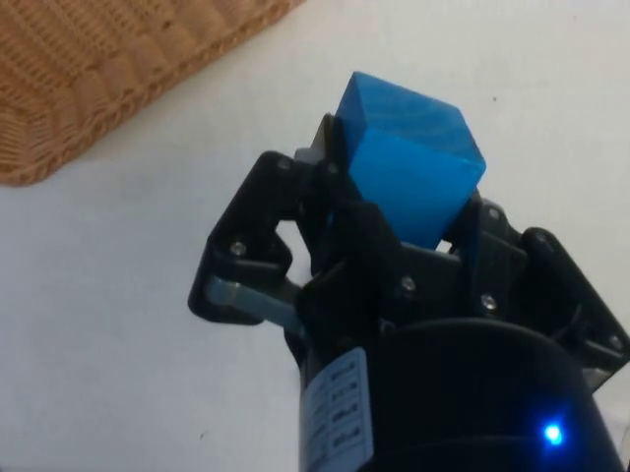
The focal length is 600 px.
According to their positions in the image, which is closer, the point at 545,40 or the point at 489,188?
the point at 545,40

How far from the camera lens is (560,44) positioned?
0.51 meters

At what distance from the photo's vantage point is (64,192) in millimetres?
514

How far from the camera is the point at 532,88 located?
52.6 cm

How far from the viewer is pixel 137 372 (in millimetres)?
633

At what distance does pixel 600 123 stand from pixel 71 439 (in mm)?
636

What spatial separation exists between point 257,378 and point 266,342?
2.02 inches

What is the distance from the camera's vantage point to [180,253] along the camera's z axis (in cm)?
56.4

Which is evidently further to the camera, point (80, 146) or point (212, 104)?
point (212, 104)

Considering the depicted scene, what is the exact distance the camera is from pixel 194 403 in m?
0.67

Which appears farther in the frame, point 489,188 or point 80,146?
point 489,188

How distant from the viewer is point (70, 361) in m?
0.61

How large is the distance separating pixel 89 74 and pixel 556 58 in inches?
14.99

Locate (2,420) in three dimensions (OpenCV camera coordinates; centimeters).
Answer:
(-33.3, 18.5, 64.0)

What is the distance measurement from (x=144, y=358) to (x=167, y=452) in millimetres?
150

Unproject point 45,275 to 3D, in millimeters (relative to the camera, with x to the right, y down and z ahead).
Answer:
(-249, 27, 555)

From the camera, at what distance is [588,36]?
1.668ft
